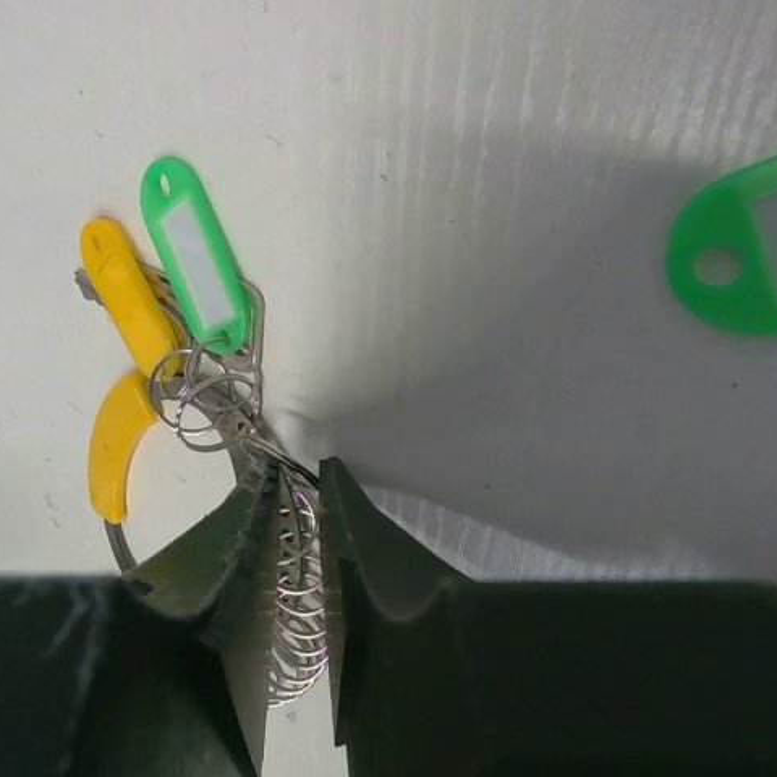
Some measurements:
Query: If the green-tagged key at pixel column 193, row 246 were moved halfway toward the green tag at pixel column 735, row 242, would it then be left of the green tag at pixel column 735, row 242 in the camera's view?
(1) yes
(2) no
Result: (1) yes
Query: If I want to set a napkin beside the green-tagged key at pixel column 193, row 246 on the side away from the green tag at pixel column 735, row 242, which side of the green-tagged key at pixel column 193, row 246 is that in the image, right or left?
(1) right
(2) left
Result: (2) left
